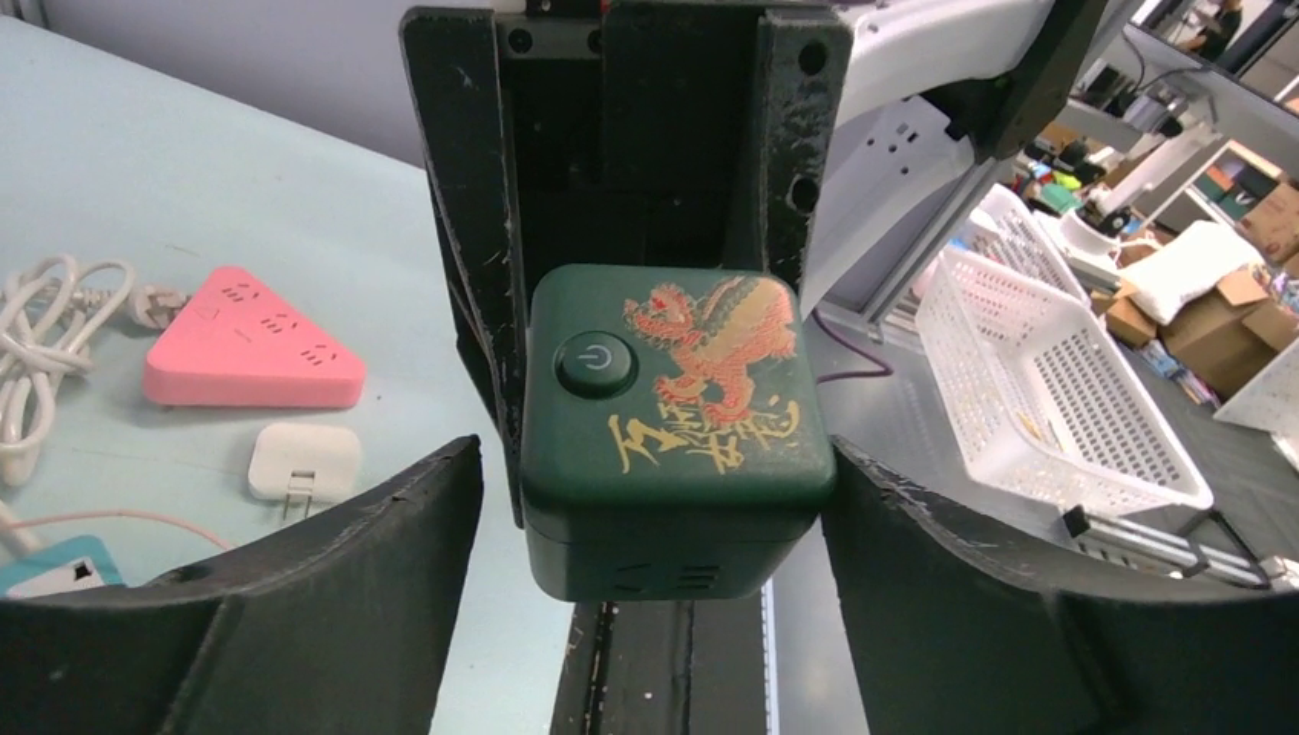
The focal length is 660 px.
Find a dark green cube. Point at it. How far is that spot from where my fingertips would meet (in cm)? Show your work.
Where the fingertips would meet: at (647, 453), depth ≈ 14.9 cm
Dark green cube: at (679, 463), depth ≈ 11.2 cm
Forward = object depth − fingertip depth = 11.2 − 14.9 = -3.7 cm
Right of the fingertips ≈ 0.6 cm
Down from the fingertips ≈ -0.3 cm
Straight-line distance = √(forward² + right² + down²) = √((-3.7)² + 0.6² + (-0.3)²) = 3.8 cm
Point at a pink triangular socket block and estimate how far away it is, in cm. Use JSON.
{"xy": [241, 356], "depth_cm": 45.3}
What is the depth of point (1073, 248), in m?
1.205
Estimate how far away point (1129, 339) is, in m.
3.271
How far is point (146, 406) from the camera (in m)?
0.448
